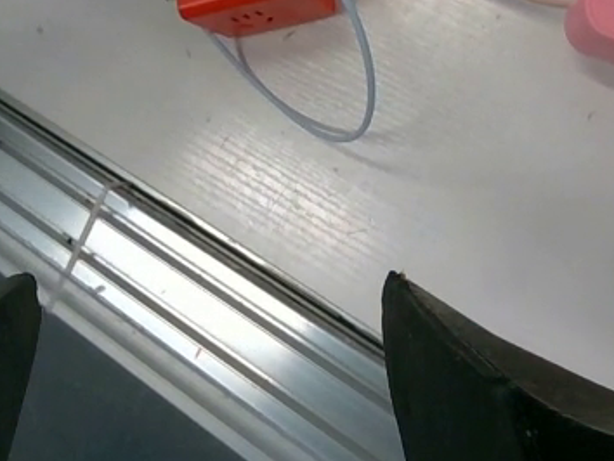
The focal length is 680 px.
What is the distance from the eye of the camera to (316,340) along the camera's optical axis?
1.174 feet

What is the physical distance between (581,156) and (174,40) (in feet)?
0.704

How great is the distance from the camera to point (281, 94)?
1.159 feet

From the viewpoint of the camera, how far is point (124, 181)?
38.8 centimetres

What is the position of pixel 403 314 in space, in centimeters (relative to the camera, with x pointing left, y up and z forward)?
(-1.8, -1.6, 13.0)

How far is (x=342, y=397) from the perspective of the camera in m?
0.356

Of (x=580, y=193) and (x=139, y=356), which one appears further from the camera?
(x=139, y=356)

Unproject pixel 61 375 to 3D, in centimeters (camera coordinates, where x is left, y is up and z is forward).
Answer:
(15.2, -9.0, 40.9)

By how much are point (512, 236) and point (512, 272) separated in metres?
0.017

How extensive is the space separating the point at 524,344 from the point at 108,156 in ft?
0.802

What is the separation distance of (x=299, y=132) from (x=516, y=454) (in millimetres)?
283

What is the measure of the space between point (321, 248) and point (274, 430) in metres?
0.102

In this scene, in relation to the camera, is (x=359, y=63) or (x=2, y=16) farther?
(x=2, y=16)

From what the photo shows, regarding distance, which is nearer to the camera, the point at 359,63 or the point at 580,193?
the point at 580,193

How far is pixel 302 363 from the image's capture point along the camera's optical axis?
36.1 centimetres

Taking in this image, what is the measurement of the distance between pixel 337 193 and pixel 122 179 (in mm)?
129

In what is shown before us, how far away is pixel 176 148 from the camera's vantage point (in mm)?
375

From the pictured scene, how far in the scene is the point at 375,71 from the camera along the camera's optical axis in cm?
33.7

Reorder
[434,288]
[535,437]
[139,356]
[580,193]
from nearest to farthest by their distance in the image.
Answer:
[535,437]
[580,193]
[434,288]
[139,356]

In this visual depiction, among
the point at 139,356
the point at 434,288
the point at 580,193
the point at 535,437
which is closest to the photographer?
the point at 535,437

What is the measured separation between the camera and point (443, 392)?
0.352ft

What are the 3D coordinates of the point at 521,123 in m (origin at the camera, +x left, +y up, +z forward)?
(-0.096, 0.049, 0.319)

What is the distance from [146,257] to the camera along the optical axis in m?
0.385
